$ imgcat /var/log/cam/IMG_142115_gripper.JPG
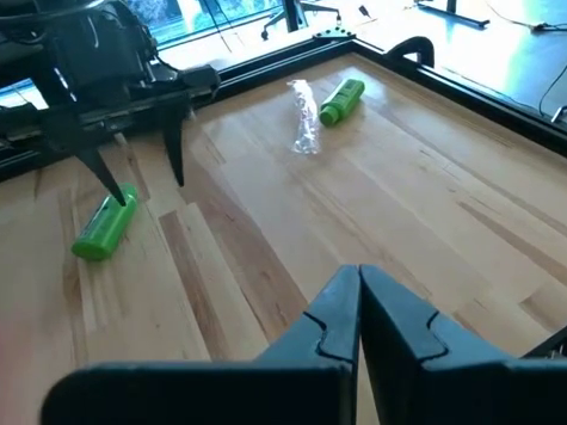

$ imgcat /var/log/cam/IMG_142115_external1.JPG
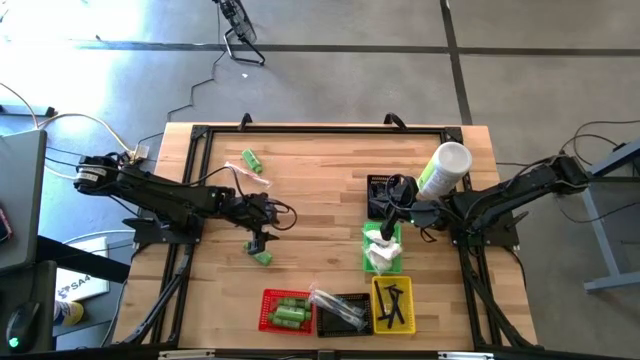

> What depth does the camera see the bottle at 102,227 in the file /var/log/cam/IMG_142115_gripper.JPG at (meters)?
0.416 meters
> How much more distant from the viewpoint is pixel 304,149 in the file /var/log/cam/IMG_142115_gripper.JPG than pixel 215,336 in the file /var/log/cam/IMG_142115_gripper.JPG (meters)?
0.170 meters
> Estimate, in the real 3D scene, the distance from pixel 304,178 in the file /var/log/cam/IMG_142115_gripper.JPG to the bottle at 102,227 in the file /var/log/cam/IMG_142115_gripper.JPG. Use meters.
0.219 meters
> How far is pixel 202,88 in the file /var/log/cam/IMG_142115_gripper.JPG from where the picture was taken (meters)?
0.361 meters
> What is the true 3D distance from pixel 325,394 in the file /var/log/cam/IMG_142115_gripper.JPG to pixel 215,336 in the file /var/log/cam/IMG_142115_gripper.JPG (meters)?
0.305 meters
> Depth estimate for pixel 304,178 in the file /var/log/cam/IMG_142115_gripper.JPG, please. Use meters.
0.449 meters
